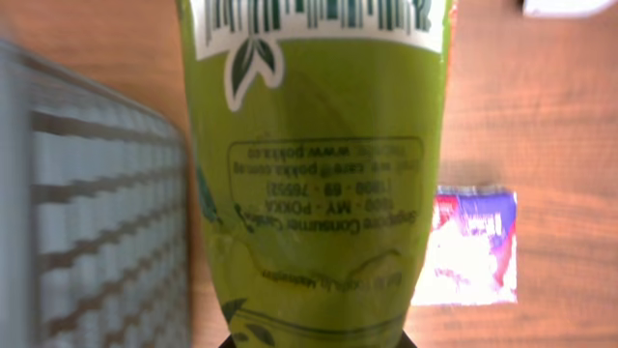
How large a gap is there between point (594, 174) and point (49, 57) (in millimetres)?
674

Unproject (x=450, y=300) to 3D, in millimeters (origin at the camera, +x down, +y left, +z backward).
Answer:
(133, -149, -331)

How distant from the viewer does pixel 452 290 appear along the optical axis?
1.078 ft

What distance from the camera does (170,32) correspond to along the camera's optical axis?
1.220 ft

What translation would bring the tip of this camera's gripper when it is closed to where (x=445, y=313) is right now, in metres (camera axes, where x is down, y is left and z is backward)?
(0.143, -0.174, -0.301)

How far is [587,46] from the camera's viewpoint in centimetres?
35.6

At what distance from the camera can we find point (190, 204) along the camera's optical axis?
0.392 m

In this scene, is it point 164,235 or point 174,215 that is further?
point 174,215

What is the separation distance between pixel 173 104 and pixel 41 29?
0.184 metres

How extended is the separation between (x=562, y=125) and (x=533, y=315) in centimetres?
23.8

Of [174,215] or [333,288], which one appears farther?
[174,215]

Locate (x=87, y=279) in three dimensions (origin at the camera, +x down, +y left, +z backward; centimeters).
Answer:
(6.4, 13.6, -18.9)

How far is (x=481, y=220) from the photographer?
0.321 m

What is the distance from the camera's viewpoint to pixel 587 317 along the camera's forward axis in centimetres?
38.9

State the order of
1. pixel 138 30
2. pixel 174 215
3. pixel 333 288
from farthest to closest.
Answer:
pixel 138 30 > pixel 174 215 > pixel 333 288

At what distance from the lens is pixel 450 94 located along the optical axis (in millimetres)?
367

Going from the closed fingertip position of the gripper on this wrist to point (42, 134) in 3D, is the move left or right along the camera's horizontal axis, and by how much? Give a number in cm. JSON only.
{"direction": "left", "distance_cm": 13.2}

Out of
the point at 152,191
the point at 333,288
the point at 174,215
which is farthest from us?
the point at 174,215

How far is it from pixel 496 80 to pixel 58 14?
529 millimetres

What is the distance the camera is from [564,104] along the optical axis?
364 mm

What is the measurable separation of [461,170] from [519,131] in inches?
3.21

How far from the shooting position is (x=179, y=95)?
379 mm

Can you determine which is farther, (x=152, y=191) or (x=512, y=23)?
(x=512, y=23)

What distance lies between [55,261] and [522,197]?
1.465 ft

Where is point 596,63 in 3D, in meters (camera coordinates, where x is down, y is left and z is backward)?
(-0.128, -0.330, -0.358)

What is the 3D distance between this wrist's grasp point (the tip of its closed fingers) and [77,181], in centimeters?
16.2

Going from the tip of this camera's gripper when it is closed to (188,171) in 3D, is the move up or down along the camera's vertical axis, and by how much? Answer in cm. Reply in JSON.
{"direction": "up", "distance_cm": 3.8}
